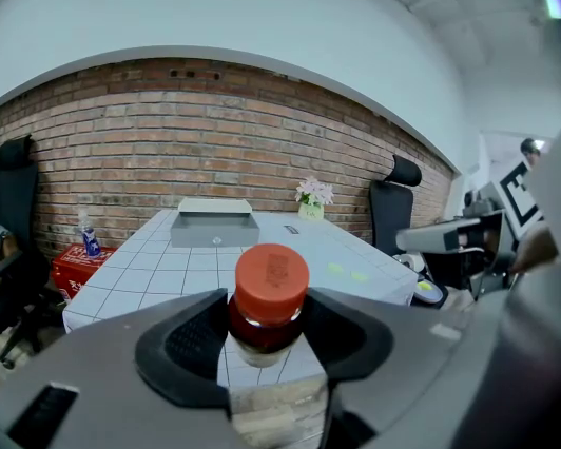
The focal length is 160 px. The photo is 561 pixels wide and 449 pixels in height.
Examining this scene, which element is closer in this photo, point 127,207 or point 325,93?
point 127,207

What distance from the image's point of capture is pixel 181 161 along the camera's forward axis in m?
0.576

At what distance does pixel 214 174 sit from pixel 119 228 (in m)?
0.559

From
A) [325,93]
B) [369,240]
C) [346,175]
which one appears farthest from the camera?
[369,240]

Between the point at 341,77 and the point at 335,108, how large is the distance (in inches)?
7.57

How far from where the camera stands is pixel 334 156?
0.840 m

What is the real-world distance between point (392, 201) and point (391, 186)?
108mm

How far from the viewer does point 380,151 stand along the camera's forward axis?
957 millimetres

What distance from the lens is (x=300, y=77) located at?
574 mm

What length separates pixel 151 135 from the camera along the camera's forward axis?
0.483 metres

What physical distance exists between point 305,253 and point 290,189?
43.8 cm

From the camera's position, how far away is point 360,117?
815 mm

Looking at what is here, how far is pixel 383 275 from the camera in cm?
39.4

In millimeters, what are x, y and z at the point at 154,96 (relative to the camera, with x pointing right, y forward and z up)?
(-522, 425, 546)

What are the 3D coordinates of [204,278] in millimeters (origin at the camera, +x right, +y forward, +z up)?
(-149, 289, -111)

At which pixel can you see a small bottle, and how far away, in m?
(269,295), 0.066 m

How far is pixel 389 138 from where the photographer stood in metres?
0.957

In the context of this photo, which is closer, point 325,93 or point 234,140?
point 234,140
